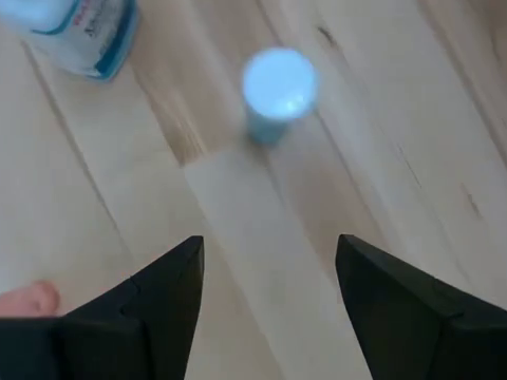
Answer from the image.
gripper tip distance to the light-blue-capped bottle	57 millimetres
